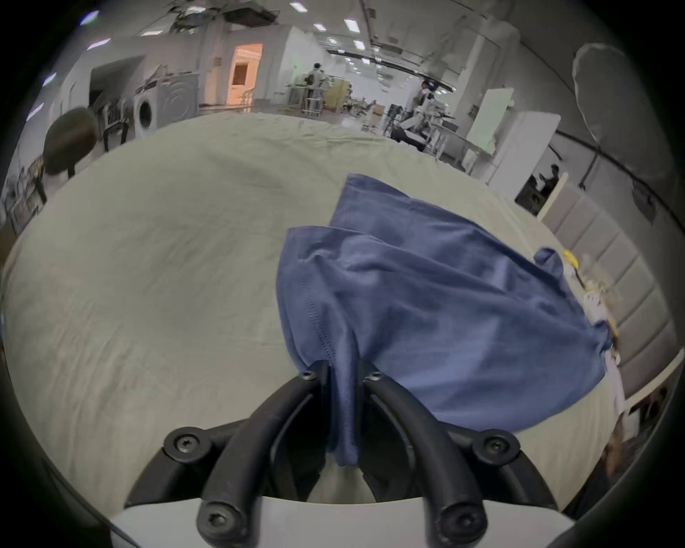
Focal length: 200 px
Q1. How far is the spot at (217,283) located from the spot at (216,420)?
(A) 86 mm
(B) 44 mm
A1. (A)

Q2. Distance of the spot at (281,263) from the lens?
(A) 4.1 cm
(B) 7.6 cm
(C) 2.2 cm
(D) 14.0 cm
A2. (D)

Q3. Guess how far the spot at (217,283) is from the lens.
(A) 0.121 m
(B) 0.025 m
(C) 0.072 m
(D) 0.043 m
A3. (A)

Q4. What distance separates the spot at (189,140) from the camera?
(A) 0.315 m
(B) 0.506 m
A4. (A)

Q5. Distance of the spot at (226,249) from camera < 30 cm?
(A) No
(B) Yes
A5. (B)

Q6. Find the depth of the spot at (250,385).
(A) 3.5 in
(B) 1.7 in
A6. (A)

